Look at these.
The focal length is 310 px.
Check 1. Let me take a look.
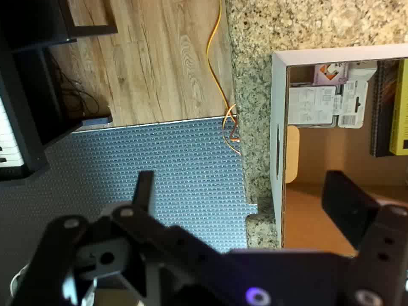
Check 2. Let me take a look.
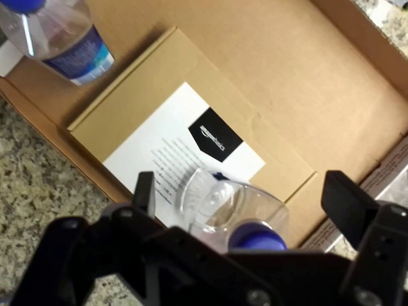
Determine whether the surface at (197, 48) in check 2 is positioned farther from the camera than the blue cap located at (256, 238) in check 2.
Yes

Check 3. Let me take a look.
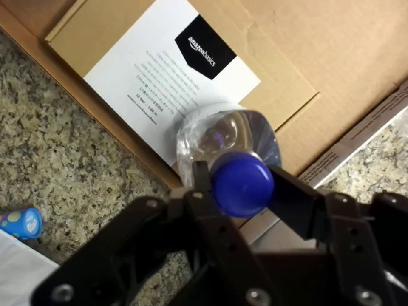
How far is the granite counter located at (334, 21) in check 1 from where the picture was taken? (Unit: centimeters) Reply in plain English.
Estimated at 63.6 centimeters.

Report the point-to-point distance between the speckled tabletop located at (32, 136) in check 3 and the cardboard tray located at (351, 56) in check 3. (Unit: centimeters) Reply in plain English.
36.2 centimeters or so.

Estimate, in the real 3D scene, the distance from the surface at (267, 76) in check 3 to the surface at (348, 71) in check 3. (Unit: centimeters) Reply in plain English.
I'd say 9.5 centimeters.

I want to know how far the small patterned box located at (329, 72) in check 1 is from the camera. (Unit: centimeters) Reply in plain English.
Somewhere near 61.1 centimeters.

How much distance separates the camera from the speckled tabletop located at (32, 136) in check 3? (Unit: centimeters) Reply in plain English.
Looks like 34.8 centimeters.

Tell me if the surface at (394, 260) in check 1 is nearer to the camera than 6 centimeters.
No

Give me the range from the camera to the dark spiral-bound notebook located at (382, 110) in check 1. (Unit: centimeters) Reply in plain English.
The depth is 67.3 centimeters.

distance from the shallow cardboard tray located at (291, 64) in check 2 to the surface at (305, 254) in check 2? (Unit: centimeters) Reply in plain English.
About 32.0 centimeters apart.

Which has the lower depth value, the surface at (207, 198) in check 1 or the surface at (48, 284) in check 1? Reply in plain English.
The closer one is the surface at (48, 284) in check 1.

